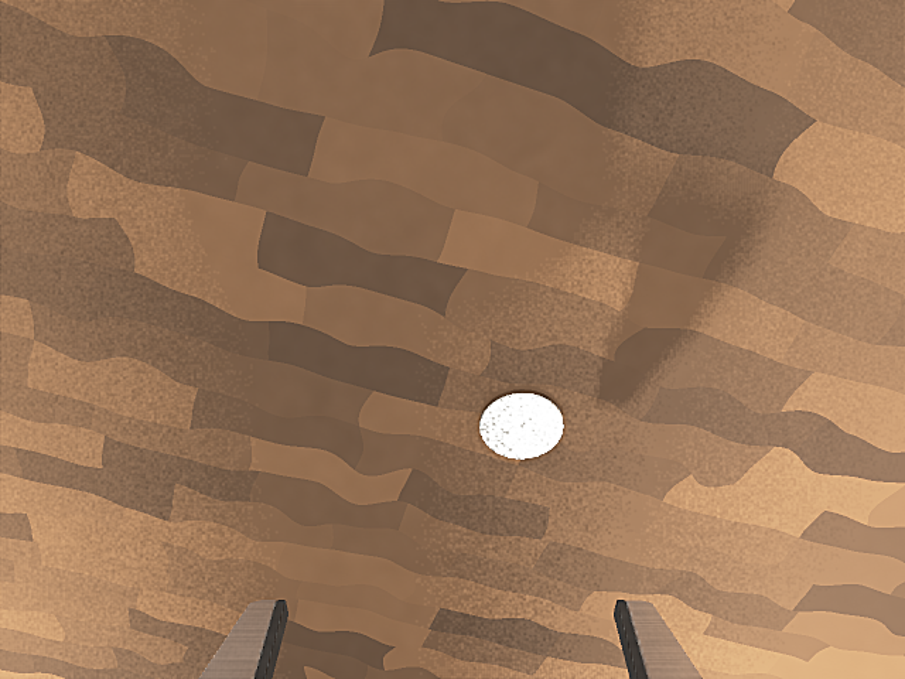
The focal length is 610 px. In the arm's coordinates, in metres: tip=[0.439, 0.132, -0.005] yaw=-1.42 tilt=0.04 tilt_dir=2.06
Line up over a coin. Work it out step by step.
Coin: at (521, 423)
Spot straight below the gripper: (457, 470)
Error right in the image: about 0.016 m
Error up in the image: about 0.019 m
Image right, in the arm's axes = (cos(yaw), sin(yaw)) = (cos(-1.42), sin(-1.42)) = (0.150, -0.989)
Image up, in the arm's axes = (-sin(yaw), cos(yaw)) = (0.989, 0.150)
Move = error right * image right + error up * image up = 0.016 * (0.150, -0.989) + 0.019 * (0.989, 0.150) = (0.021, -0.013) m
New position = tip + move = (0.439, 0.132) + (0.021, -0.013) = (0.460, 0.119) m
Distance to move = sqrt(0.021^2 + (-0.013)^2) = 0.025 m
Lined up before the move (within 0.02 m)? 0.025 >= 0.02, so no
